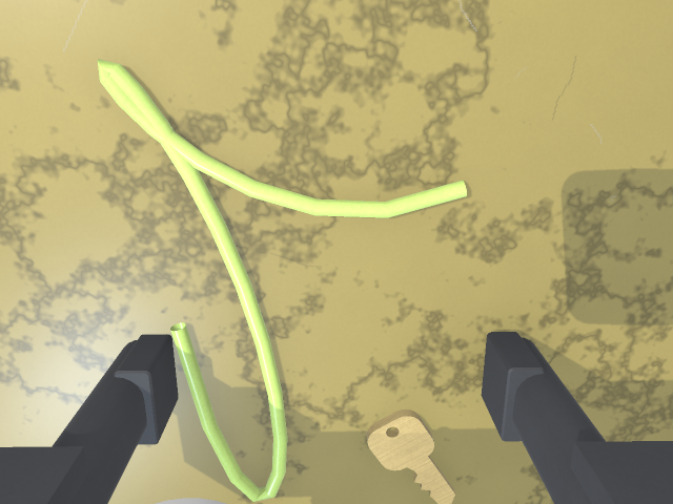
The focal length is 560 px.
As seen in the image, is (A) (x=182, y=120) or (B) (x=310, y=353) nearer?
(A) (x=182, y=120)

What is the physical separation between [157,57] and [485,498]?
167 mm

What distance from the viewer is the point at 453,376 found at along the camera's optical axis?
0.168 meters

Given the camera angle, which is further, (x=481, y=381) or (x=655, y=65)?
(x=481, y=381)

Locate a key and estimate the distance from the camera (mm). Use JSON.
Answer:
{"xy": [409, 452], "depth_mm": 174}

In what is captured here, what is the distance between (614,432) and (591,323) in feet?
0.139

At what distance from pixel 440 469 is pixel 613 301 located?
0.248ft

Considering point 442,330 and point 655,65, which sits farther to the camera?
point 442,330

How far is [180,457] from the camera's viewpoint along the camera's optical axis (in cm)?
17.4

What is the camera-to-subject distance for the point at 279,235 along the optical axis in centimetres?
14.9

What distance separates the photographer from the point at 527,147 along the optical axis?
0.143 metres

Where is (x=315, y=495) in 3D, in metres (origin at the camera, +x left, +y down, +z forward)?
(0.007, 0.079, 0.182)

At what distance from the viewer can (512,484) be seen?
0.608 feet

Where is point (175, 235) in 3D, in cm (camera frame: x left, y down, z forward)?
(4.2, -0.4, 14.7)

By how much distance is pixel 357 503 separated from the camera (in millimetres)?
185

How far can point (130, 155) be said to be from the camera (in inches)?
5.47

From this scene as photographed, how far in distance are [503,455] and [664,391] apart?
0.176 ft

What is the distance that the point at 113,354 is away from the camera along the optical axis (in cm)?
15.9
